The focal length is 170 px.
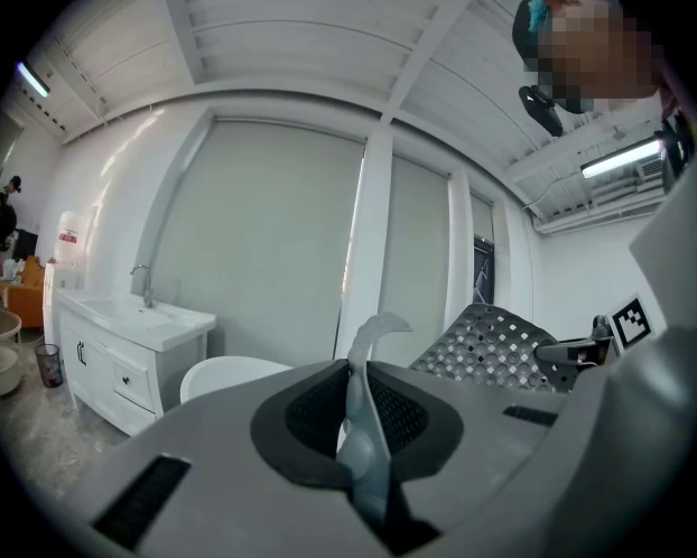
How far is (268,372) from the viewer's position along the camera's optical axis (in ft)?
2.845

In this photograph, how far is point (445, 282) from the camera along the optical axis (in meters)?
1.488

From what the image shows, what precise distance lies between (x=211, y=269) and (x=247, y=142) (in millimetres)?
1132

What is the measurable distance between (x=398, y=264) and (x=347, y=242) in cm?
46.0

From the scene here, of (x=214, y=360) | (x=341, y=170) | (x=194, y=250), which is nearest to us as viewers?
(x=214, y=360)

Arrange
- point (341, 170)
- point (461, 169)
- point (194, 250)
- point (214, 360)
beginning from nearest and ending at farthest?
point (214, 360), point (194, 250), point (341, 170), point (461, 169)

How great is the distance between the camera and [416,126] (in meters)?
1.215

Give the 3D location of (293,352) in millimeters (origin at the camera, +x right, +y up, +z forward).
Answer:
(-394, -522, 1125)

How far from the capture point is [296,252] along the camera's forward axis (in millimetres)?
1182

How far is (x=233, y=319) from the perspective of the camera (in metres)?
1.039

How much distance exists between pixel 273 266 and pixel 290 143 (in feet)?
3.590

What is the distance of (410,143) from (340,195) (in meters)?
0.931

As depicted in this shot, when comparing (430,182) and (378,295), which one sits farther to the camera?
(430,182)

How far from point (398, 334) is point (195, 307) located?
1.560 m

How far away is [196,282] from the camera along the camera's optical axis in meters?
0.982

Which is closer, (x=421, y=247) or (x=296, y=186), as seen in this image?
(x=296, y=186)

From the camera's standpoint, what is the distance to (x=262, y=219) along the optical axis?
1133 millimetres

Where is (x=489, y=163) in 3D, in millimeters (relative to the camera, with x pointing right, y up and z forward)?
(1599, 1326, 1367)

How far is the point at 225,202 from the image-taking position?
3.496 feet

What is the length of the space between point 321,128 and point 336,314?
168.7 centimetres

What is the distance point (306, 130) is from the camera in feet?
4.129

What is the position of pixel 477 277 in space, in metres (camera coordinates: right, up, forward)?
(1.667, 0.019, 1.877)

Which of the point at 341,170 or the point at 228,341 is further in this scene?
the point at 341,170
